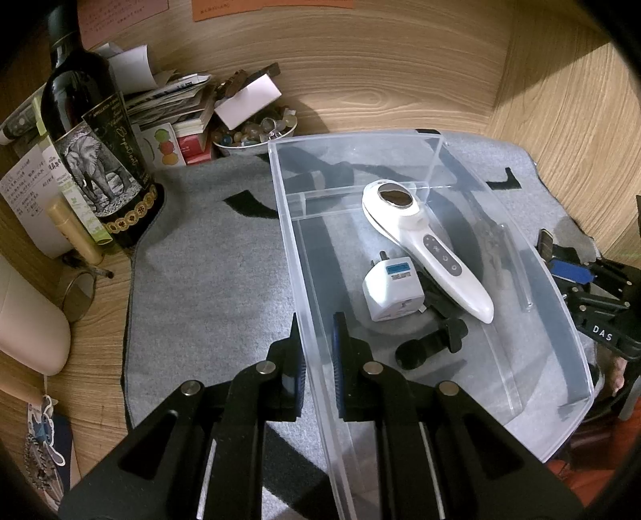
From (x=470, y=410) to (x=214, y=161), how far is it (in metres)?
0.284

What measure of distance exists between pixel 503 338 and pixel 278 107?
1.190 ft

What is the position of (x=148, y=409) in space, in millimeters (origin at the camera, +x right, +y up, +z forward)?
(-127, -112, 122)

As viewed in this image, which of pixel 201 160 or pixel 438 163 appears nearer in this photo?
pixel 438 163

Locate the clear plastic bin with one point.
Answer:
(566, 321)

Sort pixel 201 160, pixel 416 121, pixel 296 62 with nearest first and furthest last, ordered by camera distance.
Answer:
pixel 201 160
pixel 296 62
pixel 416 121

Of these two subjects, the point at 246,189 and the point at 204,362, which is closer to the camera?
the point at 204,362

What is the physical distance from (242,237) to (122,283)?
14.4 cm

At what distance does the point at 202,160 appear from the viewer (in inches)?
9.14

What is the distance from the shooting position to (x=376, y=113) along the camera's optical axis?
1.124ft

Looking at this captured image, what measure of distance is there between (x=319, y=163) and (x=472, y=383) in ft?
0.700

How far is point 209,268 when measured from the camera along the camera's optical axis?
19.2 cm

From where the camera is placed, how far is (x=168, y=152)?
206 mm

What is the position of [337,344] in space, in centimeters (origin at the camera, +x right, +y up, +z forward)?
(0.7, -3.4, 9.4)

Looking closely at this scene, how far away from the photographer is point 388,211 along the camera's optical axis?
0.606 feet

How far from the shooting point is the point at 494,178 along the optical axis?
0.945 ft

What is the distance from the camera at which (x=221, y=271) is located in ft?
0.625

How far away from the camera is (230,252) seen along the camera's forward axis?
0.201 metres
